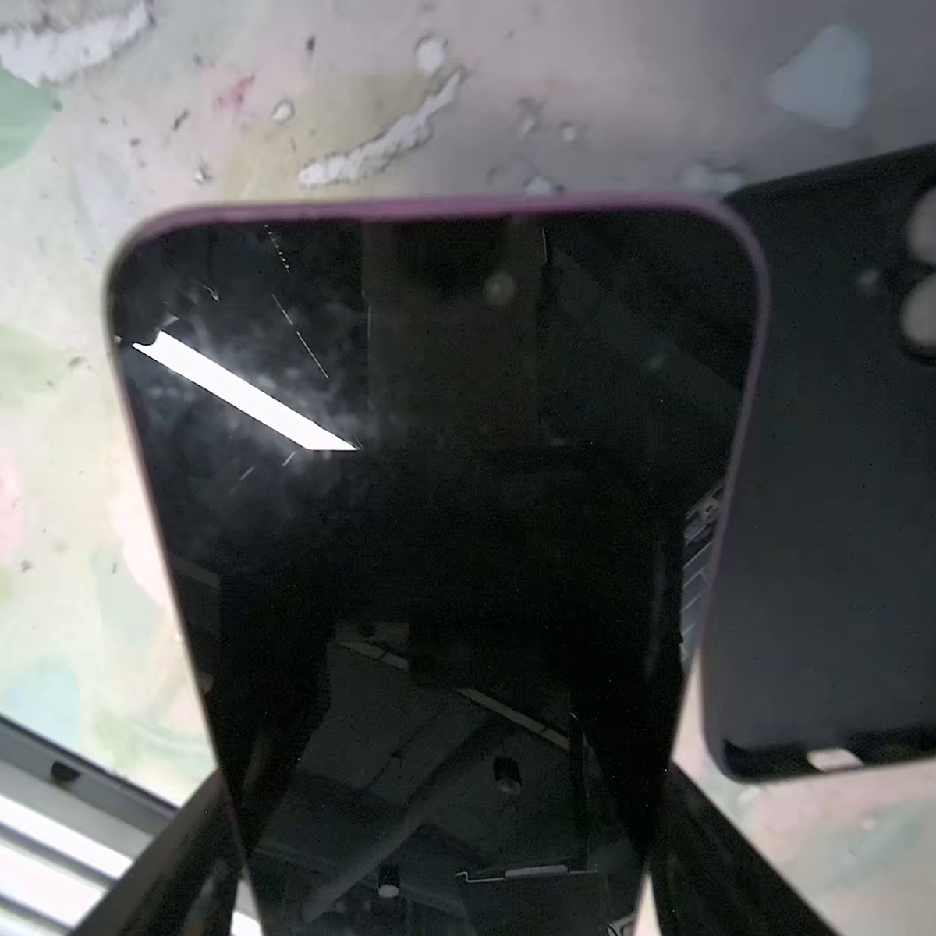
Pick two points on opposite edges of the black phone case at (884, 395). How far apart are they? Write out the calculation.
Physical span ≈ 15.8 cm
Endpoints: (862, 764), (899, 152)
Span in the image = √((899 - 862)² + (764 - 152)²) = 613 px
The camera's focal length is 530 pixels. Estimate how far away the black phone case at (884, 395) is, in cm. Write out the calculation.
Distance from the camera = focal length × physical span / span in the image = 530 × 15.8 / 613 = 13.7 cm
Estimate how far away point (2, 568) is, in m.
0.146
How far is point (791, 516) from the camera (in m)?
0.140
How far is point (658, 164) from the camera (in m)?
0.117
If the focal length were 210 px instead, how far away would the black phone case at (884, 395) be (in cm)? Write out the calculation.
Distance from the camera = focal length × physical span / span in the image = 210 × 15.8 / 613 = 5.4 cm
